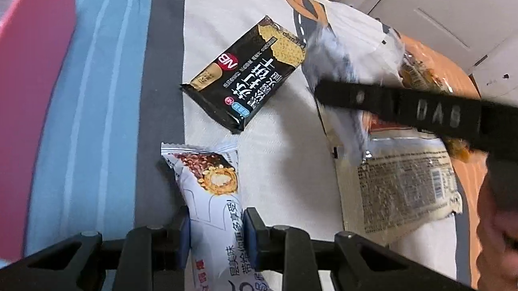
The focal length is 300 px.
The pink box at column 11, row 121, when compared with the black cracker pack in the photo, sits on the left.
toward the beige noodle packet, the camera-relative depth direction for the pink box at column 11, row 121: farther
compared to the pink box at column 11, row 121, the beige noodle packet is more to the right in this shot.
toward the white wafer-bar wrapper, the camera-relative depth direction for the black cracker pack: closer
